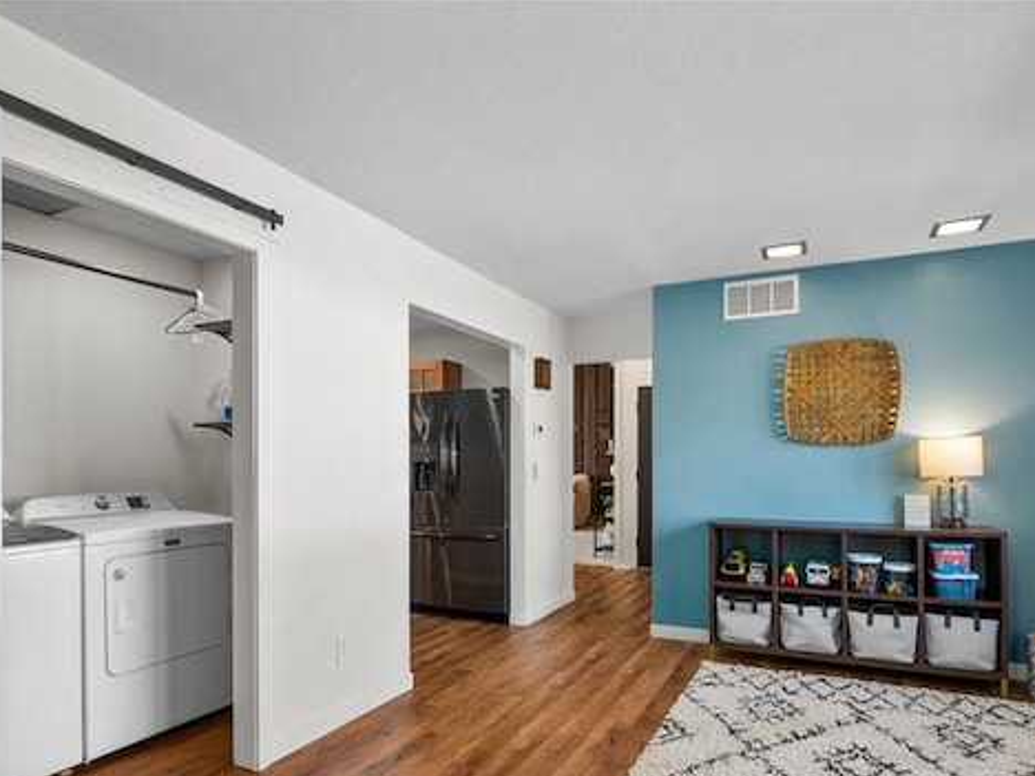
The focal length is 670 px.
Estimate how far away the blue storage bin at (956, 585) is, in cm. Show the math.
Edge pixels: (932, 585), (979, 585)
Real span: about 26.2 cm
Span in pixels = 979 - 932 = 47 px
Depth = focal length * real span / span in pixels = 670 * 26.2 / 47 = 373.5 cm
